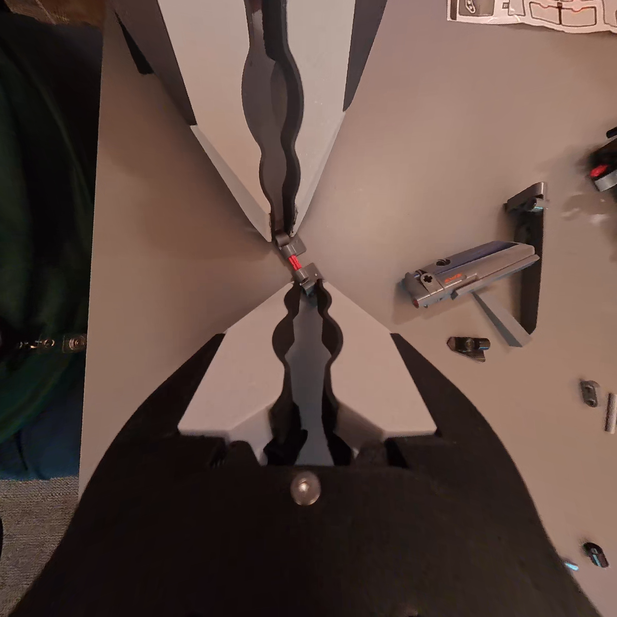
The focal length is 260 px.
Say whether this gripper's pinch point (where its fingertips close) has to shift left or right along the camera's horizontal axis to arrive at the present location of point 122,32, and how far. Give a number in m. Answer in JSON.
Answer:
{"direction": "left", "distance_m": 0.116}

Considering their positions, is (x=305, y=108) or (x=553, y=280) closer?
(x=305, y=108)

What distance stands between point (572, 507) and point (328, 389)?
0.192 metres

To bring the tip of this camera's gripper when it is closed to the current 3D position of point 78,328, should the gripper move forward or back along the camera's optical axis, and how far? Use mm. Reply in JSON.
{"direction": "forward", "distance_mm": 20}

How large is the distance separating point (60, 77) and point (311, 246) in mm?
262

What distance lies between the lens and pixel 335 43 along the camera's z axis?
9.4 centimetres

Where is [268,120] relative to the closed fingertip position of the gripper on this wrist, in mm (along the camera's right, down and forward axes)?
(-26, -104, 11)

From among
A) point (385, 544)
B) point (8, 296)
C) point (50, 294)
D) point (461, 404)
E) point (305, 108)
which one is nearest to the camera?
point (385, 544)

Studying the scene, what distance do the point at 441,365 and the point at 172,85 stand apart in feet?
0.596

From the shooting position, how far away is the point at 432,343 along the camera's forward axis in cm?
15.8

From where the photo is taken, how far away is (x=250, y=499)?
0.156ft

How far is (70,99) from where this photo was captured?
0.664 feet

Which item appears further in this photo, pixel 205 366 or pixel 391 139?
pixel 391 139

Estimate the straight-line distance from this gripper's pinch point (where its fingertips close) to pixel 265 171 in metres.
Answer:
0.076

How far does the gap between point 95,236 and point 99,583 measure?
0.168 metres

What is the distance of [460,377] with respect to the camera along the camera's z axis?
157 mm

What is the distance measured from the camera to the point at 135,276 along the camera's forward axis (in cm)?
15.1

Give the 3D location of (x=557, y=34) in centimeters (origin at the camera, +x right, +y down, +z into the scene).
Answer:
(17.3, -19.1, 18.0)

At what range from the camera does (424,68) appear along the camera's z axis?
0.567 feet

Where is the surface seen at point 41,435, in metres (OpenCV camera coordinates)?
(-0.219, 0.104, 0.212)

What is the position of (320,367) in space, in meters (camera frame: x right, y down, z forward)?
(0.007, 0.035, 0.153)

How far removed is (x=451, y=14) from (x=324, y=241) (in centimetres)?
18.3

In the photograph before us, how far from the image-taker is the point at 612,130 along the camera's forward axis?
0.161 meters

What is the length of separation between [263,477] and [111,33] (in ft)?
0.851

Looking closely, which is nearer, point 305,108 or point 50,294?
point 305,108

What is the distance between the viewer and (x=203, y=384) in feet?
0.245

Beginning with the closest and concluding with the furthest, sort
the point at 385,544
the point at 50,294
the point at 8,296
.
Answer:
1. the point at 385,544
2. the point at 8,296
3. the point at 50,294
